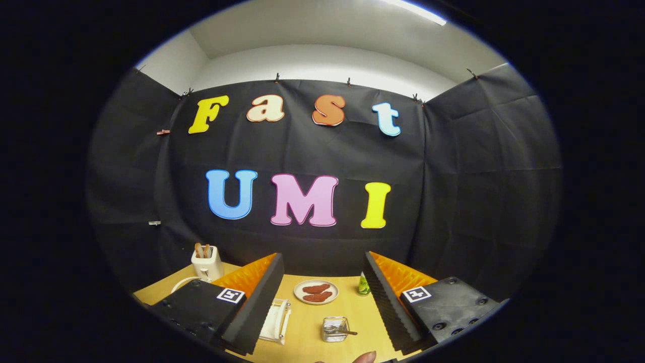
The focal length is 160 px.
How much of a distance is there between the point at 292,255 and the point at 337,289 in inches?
13.00

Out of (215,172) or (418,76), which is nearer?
(215,172)

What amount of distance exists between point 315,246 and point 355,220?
270 millimetres

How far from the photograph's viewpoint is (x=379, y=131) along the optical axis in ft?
2.98

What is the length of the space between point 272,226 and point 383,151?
0.79 m

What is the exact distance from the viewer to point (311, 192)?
33.07 inches

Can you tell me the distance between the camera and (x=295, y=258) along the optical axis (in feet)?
2.67

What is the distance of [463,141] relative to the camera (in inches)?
28.02

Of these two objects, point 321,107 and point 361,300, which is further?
point 321,107

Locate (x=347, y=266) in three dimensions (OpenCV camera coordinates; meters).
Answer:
(0.119, 0.513, 0.841)

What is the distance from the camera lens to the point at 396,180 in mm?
906

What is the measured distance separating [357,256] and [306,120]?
932mm

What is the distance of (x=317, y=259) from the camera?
82.6cm

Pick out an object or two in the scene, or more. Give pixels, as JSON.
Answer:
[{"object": "spoon", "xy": [338, 330]}, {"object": "table", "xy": [308, 333]}, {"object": "dish rack", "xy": [276, 320]}]

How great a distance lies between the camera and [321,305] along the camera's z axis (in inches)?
19.86

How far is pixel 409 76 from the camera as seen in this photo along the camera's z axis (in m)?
1.07

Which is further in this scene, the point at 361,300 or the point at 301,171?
the point at 301,171

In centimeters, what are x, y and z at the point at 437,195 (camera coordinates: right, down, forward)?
(69.7, 5.3, 87.1)
